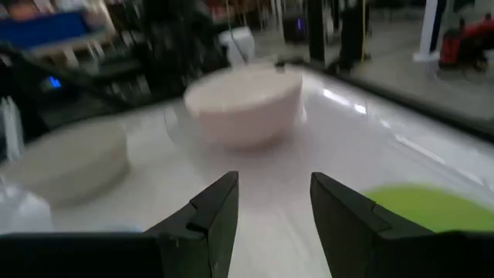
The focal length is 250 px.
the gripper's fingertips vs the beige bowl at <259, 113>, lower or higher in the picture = lower
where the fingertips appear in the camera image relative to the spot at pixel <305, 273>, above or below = above
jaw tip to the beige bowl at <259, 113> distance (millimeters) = 223
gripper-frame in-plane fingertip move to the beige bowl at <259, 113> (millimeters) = right by 5 and down by 26
